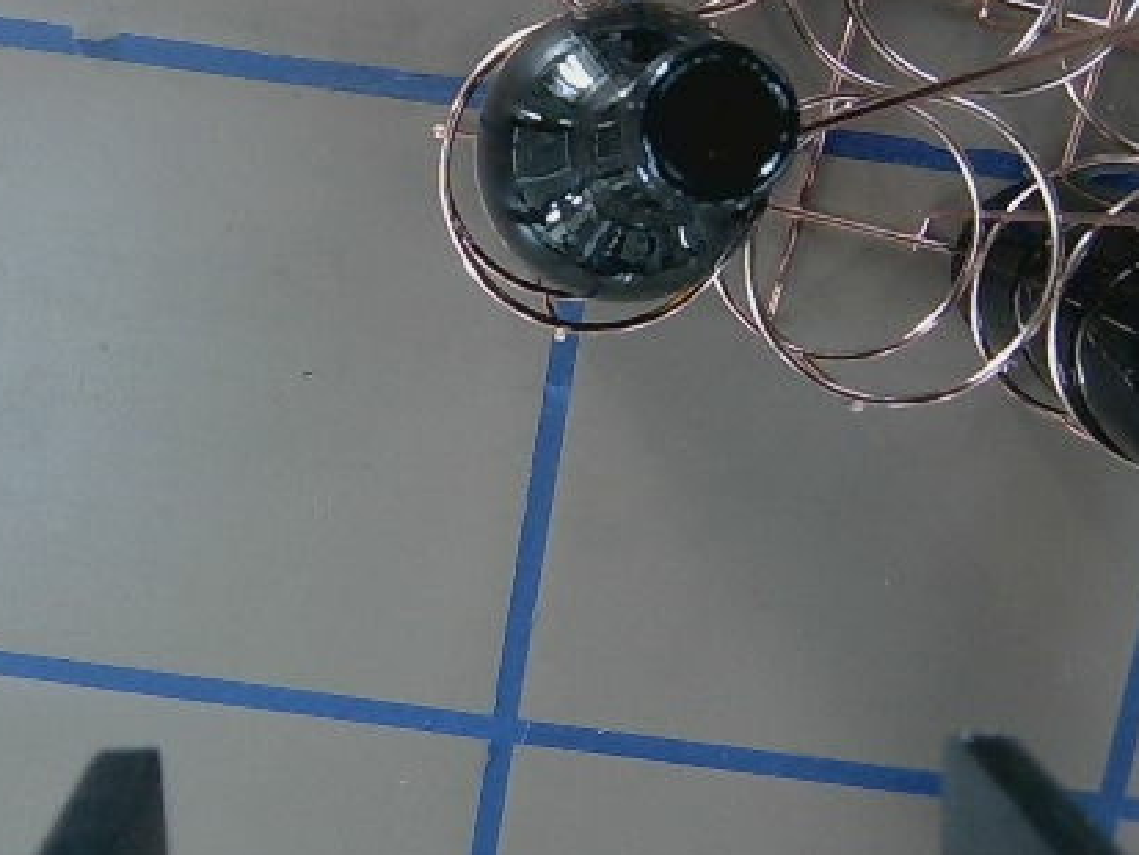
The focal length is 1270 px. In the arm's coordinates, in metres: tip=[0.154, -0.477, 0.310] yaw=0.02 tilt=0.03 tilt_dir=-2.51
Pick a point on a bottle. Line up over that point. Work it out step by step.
Bottle: at (638, 131)
Going straight down, the gripper lands at: (503, 364)
Offset right in the image ≈ 0.018 m
Offset up in the image ≈ 0.081 m
Image right, in the arm's axes = (cos(yaw), sin(yaw)) = (cos(0.02), sin(0.02)) = (1.000, 0.020)
Image up, in the arm's axes = (-sin(yaw), cos(yaw)) = (-0.020, 1.000)
Move = offset right · image right + offset up · image up = 0.018 · (1.000, 0.020) + 0.081 · (-0.020, 1.000) = (0.016, 0.081) m
New position = tip + move = (0.154, -0.477) + (0.016, 0.081) = (0.170, -0.396) m
Length of the move = √(0.016² + 0.081²) = 0.083 m
Lined up to begin with (within 0.02 m)? 0.083 ≥ 0.02, so no
